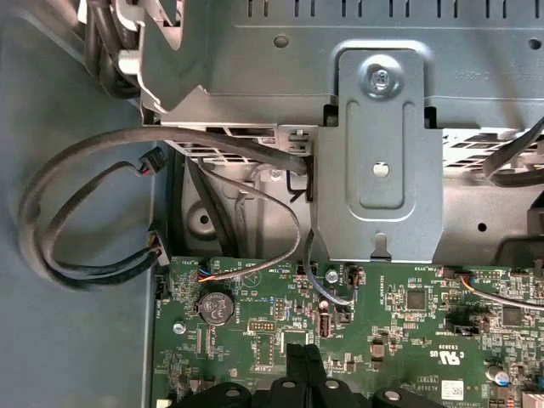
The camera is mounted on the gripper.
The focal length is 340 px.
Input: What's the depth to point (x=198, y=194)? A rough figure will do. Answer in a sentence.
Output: The depth is 23 centimetres.
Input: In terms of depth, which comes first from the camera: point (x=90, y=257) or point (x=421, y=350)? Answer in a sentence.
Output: Point (x=90, y=257) is in front.
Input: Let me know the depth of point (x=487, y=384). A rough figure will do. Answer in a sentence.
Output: I'd say 20 centimetres.
